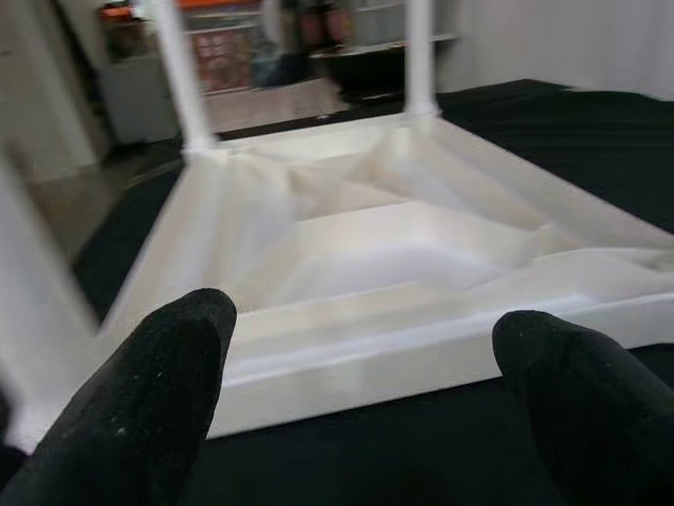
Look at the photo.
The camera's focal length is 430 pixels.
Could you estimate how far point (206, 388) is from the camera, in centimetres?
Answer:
about 8.3 centimetres
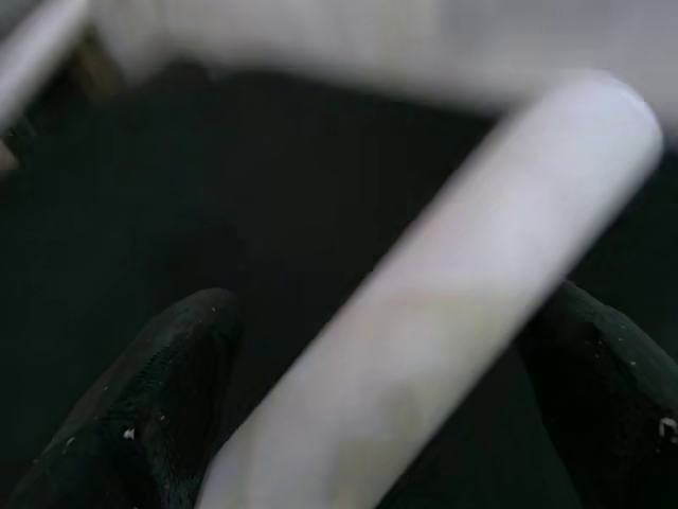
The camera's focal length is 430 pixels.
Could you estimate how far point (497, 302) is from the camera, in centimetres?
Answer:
about 7.9 centimetres
